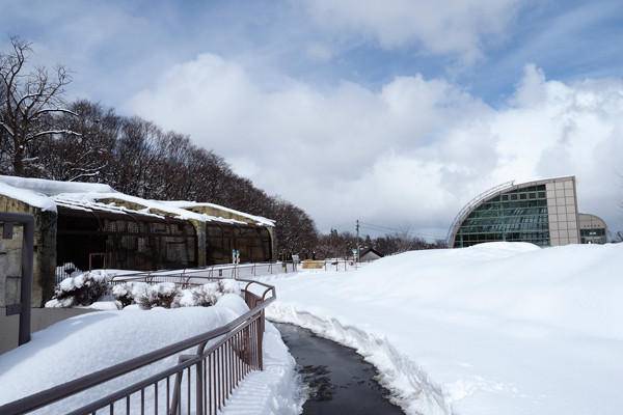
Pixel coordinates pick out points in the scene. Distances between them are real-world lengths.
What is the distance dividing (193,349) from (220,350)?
3.20ft

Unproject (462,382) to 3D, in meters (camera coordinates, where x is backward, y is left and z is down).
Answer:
(-6.39, -2.37, 2.75)

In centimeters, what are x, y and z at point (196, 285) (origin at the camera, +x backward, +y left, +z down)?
(-1576, 444, 303)

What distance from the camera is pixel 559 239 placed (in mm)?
56875

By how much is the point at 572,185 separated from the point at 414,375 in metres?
59.9

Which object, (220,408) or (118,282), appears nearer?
(220,408)

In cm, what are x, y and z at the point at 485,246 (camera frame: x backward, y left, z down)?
(-2461, -1051, 235)

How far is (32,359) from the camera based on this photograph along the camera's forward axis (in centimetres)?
411

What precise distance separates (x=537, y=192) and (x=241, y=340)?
6212cm

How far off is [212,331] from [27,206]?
12.9m

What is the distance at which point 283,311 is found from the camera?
55.0 feet

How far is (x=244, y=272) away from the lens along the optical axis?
29625 millimetres

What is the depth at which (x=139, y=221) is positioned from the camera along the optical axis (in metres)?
26.5

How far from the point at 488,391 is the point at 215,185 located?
52.7 m

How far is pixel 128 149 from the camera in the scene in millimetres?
46656

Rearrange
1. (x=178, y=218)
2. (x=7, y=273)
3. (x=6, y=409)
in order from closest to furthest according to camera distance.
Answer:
(x=6, y=409), (x=7, y=273), (x=178, y=218)

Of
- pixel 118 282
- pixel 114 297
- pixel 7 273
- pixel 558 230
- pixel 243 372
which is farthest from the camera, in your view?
pixel 558 230

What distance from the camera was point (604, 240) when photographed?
7275cm

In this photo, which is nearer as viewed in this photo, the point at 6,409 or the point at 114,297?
the point at 6,409

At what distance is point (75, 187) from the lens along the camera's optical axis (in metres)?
29.0

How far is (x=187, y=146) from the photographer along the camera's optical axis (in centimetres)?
5419

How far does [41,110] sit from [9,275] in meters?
20.1

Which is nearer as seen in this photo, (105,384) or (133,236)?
(105,384)
